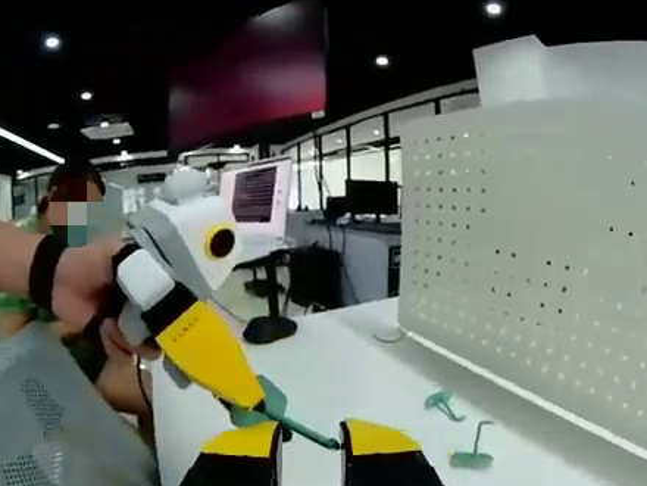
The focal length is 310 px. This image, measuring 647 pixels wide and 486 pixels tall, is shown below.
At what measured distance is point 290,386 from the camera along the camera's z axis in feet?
1.232

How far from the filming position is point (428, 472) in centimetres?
6.4

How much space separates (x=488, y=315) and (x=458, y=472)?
222 millimetres

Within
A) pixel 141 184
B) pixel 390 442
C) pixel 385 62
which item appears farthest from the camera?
pixel 141 184

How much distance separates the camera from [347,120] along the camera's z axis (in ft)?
17.229

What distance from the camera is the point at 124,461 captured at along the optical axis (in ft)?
0.587

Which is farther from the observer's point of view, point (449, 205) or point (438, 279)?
point (438, 279)

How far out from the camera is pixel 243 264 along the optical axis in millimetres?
693

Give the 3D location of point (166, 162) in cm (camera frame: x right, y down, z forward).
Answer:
(-294.9, -160.2, 528.3)

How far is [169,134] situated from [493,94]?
2.657m

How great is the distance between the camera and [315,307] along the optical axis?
265.3 centimetres

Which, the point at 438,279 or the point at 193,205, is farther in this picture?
the point at 438,279

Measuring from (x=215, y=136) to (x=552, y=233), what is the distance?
0.808 meters

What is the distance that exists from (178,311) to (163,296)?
0.015 m

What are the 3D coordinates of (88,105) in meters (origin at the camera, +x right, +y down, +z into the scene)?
(-3.309, -2.118, 3.223)

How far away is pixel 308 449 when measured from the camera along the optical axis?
0.853ft

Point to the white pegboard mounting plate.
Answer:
(585, 282)

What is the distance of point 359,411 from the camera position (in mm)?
323
